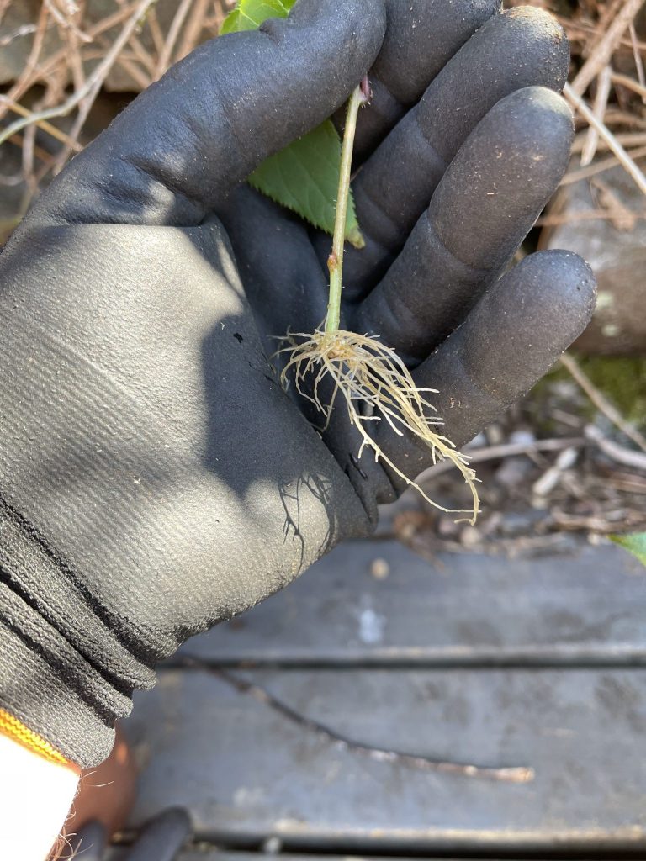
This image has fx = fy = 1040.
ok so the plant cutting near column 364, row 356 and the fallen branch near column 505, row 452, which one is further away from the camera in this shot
the fallen branch
